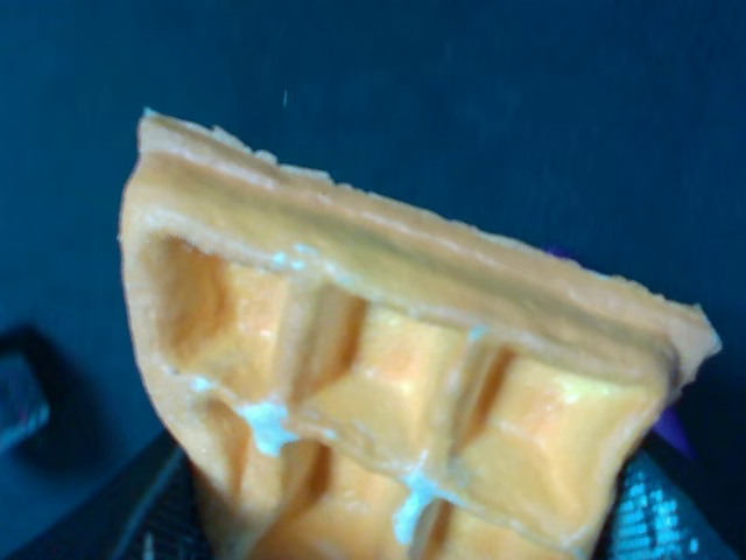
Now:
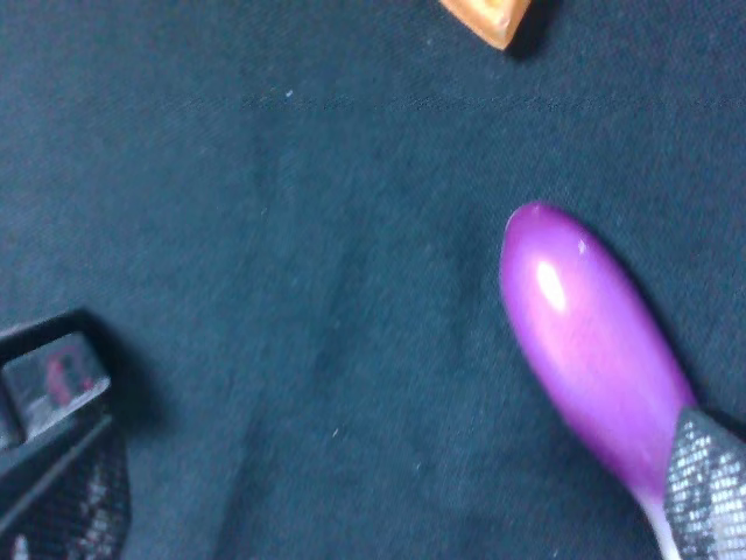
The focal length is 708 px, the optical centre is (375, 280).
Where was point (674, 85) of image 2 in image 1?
[718, 131]
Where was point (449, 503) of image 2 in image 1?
out of view
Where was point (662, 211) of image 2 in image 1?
[693, 270]
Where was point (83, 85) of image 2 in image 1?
[49, 72]
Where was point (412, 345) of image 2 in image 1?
hidden
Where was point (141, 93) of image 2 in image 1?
[116, 87]
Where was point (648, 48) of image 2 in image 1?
[693, 87]
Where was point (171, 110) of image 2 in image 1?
[149, 108]
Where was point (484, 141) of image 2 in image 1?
[501, 175]
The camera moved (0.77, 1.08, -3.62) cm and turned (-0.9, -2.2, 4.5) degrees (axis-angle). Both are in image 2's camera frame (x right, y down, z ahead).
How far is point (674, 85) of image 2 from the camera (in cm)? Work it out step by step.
Match in image 1: (718, 131)
Lens distortion: small
With the camera's turn undone = (718, 131) rotated by (0.9, 2.2, -4.5) degrees = (740, 88)
Parallax in x = 740 − 674 = 66 px
Pixels from centre = 740 − 375 = 365 px
Depth = (focal length × move right − pixels from centre × move ahead) ÷ parallax = (708 × 0.77 − 365 × (-3.62)) ÷ 66 = (545.16 − (-1321.3)) ÷ 66 = 1866.46 ÷ 66 = 28.3 cm
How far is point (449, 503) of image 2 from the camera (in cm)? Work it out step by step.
Match in image 1: out of view, so can't triangulate
Depth by eye ≈ 33.0 cm
